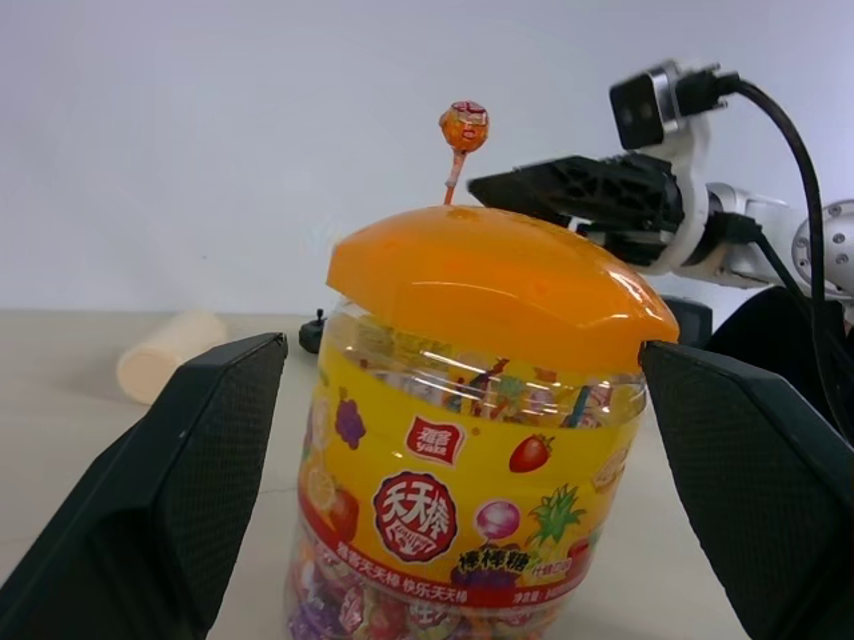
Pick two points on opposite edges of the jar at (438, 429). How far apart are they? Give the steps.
True size ≈ 11.0 cm
Endpoints: (310, 411), (626, 457)
Apparent size = √((626 − 310)² + (457 − 411)²) = 319 px
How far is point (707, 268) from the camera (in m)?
0.319
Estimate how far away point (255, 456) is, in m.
0.088
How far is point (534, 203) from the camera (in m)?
0.249
